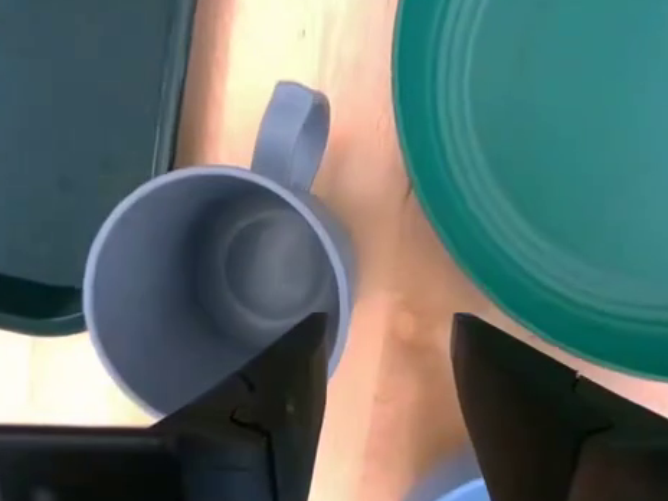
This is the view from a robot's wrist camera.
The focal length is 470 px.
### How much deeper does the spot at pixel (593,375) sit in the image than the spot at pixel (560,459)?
Approx. 15.9 centimeters

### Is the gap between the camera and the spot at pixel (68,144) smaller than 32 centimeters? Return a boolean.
True

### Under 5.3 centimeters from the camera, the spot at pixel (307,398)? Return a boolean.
False

